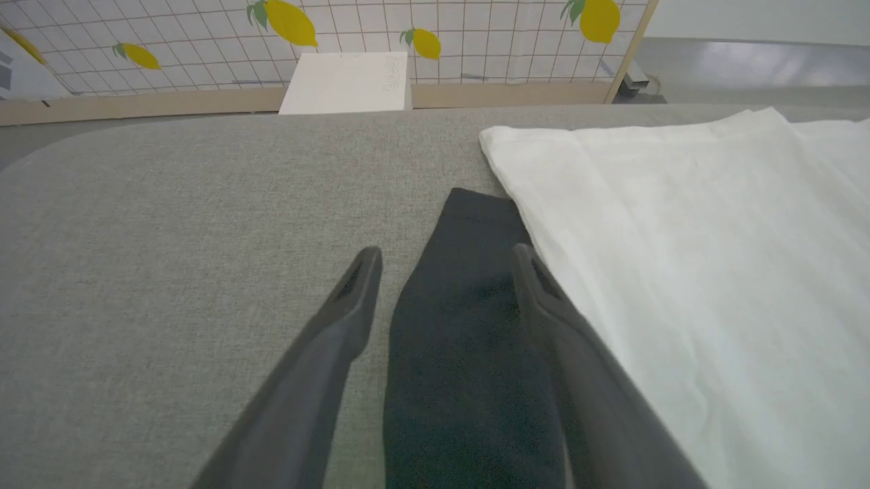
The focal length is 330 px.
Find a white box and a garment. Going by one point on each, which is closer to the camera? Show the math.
White box: pixel (345, 82), depth: about 63.7 cm
Garment: pixel (472, 432), depth: about 12.2 cm
Depths: 12.2 < 63.7
Closer to the camera: garment
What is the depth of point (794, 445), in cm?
12.3
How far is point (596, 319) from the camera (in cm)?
15.0
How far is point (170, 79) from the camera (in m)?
0.730
